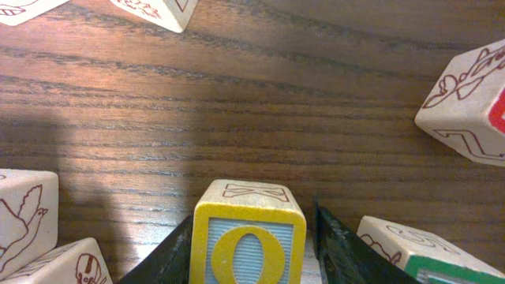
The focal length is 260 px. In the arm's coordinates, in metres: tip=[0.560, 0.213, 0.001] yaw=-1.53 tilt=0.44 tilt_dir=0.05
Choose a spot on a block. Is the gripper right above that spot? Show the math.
Block: at (249, 224)
Where the gripper would land: (249, 234)
Error right in the image: about -0.001 m
Error up in the image: about 0.011 m
Image right, in the arm's axes = (cos(yaw), sin(yaw)) = (cos(-1.53), sin(-1.53)) = (0.041, -0.999)
Image up, in the arm's axes = (-sin(yaw), cos(yaw)) = (0.999, 0.041)
Move = error right * image right + error up * image up = -0.001 * (0.041, -0.999) + 0.011 * (0.999, 0.041) = (0.011, 0.001) m
Target = tip + move = (0.560, 0.213) + (0.011, 0.001) = (0.571, 0.214) m
Distance to move = sqrt(0.011^2 + 0.001^2) = 0.011 m
Lined up (within 0.02 m)? 0.011 < 0.02, so yes
